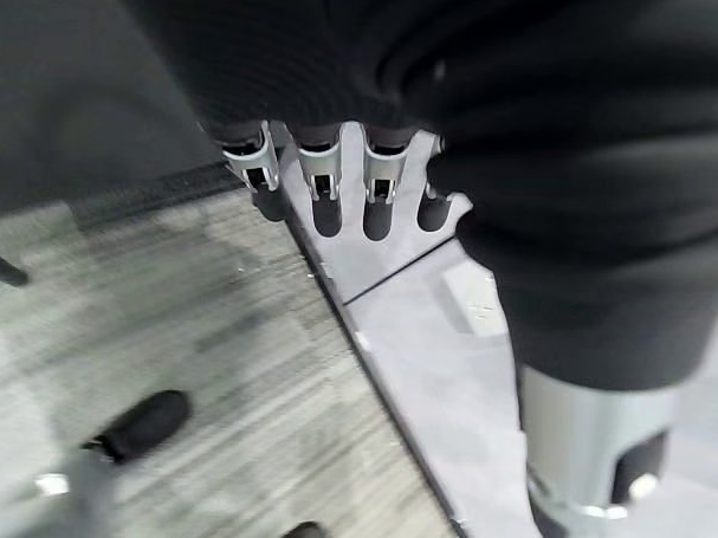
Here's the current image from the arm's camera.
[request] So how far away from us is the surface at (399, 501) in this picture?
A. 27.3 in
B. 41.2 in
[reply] A
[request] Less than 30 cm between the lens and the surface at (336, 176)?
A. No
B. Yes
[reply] B
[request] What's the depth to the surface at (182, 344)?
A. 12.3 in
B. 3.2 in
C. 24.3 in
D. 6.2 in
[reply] C
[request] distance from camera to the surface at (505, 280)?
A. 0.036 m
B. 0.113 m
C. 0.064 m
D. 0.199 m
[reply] C
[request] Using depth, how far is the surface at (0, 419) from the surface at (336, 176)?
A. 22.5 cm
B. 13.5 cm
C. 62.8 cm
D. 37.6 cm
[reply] C
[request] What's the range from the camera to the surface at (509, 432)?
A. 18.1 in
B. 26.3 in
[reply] A
